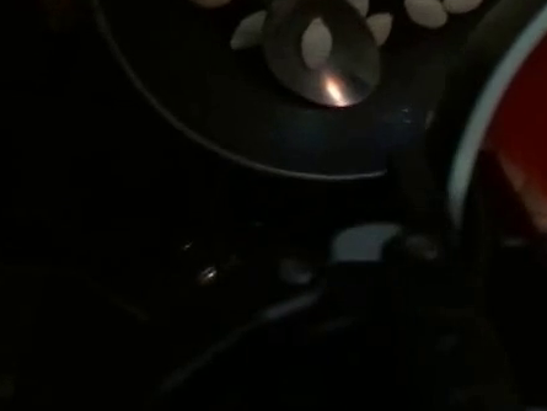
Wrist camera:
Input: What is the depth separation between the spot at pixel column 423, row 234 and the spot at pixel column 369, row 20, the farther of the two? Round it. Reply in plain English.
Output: From the camera, the spot at pixel column 369, row 20 is more distant than the spot at pixel column 423, row 234 by 8 inches.
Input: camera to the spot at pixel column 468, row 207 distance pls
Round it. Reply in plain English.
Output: Relative to the camera, the spot at pixel column 468, row 207 sits at a depth of 6 inches.
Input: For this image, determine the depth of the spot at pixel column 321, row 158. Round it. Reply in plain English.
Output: Seen from the camera, the spot at pixel column 321, row 158 lies at a depth of 13 inches.
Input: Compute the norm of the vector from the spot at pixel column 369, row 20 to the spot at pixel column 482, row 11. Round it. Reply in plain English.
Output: As the crow flies, the spot at pixel column 369, row 20 to the spot at pixel column 482, row 11 is 2 inches.
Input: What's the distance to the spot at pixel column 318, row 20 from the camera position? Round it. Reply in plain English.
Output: The distance between the lens and the spot at pixel column 318, row 20 is 13 inches.
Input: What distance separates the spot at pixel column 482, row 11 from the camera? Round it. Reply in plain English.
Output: The image puts the spot at pixel column 482, row 11 at a depth of 14 inches.
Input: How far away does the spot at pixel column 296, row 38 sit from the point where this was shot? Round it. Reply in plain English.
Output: The spot at pixel column 296, row 38 is at a depth of 13 inches.
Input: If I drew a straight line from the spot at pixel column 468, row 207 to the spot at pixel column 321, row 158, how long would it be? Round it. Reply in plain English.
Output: The direct distance between the spot at pixel column 468, row 207 and the spot at pixel column 321, row 158 works out to 7 inches.
